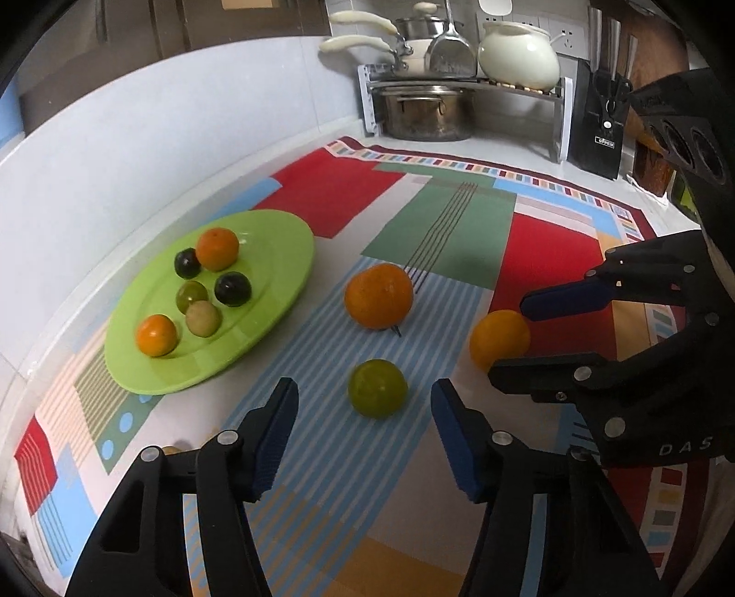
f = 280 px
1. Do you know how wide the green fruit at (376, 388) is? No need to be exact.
Roughly 27 millimeters.
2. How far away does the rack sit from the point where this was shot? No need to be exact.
Roughly 424 millimeters.
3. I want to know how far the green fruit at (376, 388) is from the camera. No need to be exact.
Roughly 124 millimeters.
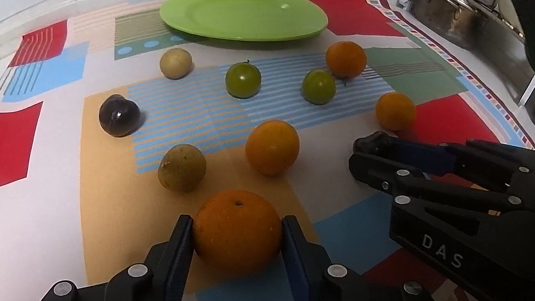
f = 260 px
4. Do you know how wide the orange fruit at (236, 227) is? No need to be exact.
Roughly 36 millimeters.
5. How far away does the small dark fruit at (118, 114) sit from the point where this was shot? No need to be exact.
Roughly 161 millimeters.
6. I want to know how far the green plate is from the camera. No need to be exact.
Roughly 318 millimeters.
